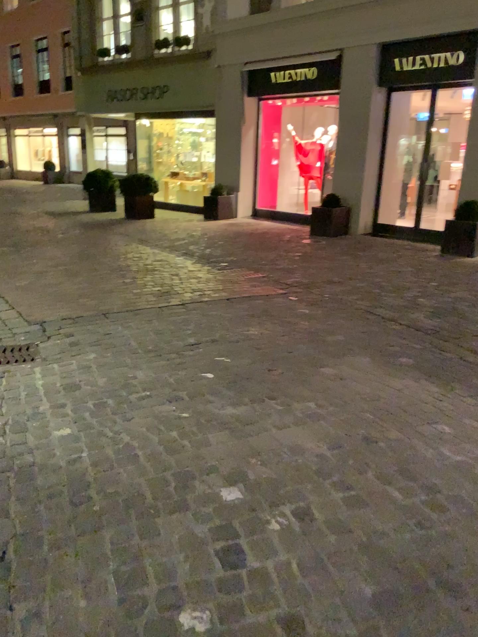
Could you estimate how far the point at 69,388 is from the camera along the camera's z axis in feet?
9.80

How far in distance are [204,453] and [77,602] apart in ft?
2.90

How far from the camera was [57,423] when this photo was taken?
2.60 meters

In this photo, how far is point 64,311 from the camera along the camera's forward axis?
4406mm

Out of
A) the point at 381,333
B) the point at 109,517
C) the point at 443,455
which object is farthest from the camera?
the point at 381,333

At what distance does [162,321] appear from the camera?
420 centimetres

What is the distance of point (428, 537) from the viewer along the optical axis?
1845 mm

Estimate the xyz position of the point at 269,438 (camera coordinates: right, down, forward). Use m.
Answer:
(0.15, 0.60, 2.49)

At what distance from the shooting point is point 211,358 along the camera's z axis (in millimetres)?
3463

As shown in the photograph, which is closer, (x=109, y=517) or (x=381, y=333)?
(x=109, y=517)

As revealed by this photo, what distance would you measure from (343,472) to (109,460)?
1.01m

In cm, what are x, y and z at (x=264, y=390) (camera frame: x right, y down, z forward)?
(15, 45, 300)

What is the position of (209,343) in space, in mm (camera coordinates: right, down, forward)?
(-205, 226, 3740)

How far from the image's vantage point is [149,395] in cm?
291

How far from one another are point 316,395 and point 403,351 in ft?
3.70

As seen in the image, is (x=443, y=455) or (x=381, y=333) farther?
(x=381, y=333)

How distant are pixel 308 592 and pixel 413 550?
417 mm

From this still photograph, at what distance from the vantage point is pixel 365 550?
1.78 metres

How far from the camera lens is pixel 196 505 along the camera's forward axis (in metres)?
2.01

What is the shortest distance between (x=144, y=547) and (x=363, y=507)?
820 mm

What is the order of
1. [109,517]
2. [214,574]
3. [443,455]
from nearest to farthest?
[214,574]
[109,517]
[443,455]

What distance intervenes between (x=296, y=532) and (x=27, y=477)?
1.12 metres
